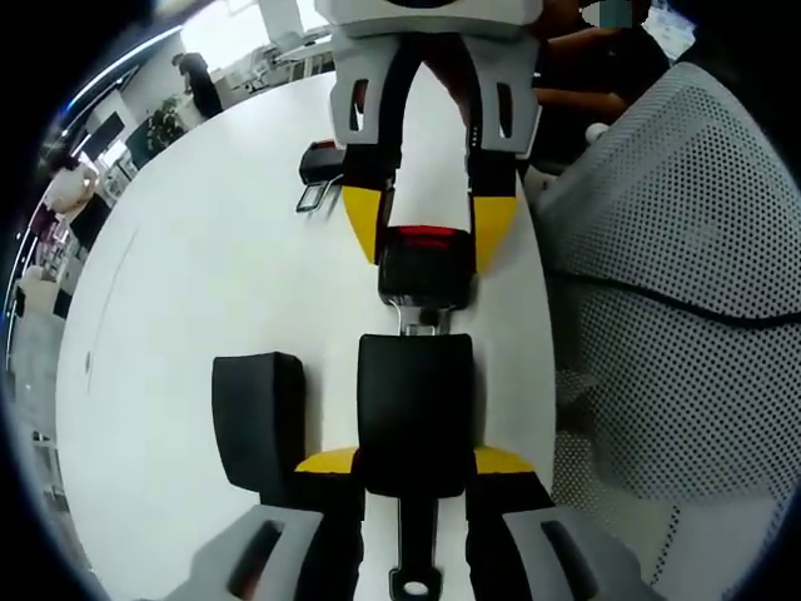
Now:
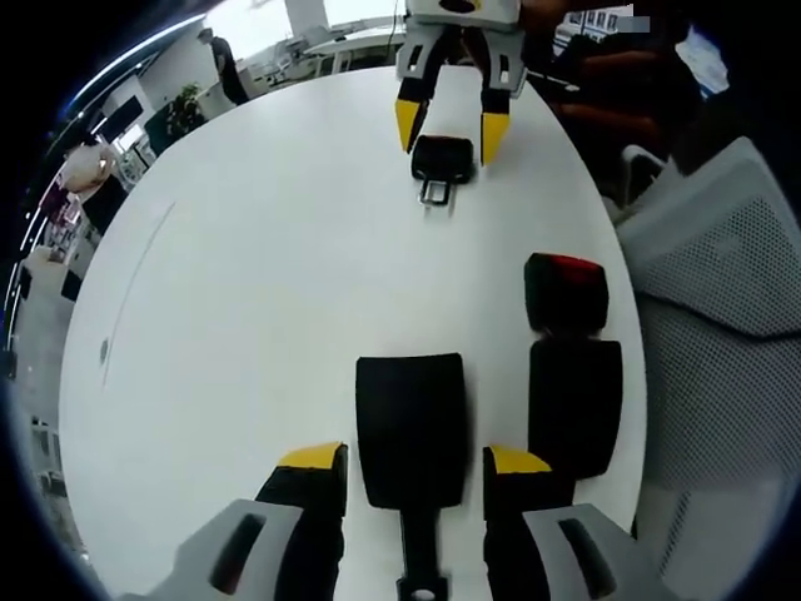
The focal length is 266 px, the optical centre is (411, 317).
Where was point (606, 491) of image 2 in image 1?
hidden
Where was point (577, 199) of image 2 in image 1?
hidden
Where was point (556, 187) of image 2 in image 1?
[458, 168]
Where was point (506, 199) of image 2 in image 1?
hidden
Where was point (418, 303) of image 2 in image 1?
[283, 305]
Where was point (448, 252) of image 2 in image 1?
[317, 253]
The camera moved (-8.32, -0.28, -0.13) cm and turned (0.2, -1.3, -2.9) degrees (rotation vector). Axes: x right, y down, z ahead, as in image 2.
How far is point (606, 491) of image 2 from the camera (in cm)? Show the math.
In image 1: hidden, so can't triangulate
Depth ~ 10.6 cm
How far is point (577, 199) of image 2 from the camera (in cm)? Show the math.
In image 1: hidden, so can't triangulate
Depth ~ 19.1 cm
